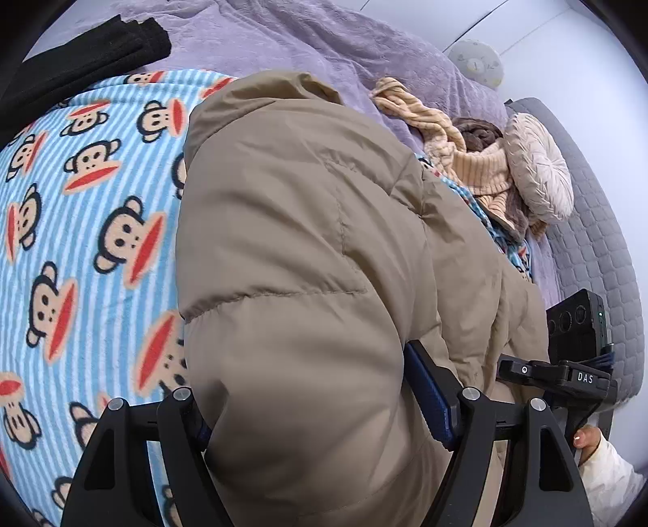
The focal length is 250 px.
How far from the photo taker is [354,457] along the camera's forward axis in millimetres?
71

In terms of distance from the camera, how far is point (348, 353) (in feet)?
0.266

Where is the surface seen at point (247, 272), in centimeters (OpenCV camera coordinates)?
(-2.7, -0.2, 8.2)

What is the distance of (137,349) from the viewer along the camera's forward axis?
0.158 metres

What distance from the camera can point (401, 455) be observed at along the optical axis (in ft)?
0.268

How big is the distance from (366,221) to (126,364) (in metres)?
0.211

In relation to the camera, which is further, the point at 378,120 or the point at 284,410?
the point at 378,120

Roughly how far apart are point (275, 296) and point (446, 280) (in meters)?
0.085

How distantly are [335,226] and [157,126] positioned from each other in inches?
11.71

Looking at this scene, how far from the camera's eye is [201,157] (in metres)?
0.107

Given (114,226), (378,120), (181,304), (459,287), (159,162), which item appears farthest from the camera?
(378,120)

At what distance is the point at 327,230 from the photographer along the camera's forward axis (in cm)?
8.9

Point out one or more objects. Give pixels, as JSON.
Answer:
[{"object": "black garment", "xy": [93, 53]}, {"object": "monkey-print blanket", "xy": [81, 226]}]

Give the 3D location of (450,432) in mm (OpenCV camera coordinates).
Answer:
(40, 50, 62)

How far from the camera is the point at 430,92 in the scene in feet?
1.754

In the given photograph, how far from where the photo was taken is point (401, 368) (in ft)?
0.309

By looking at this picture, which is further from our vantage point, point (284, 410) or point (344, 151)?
point (344, 151)
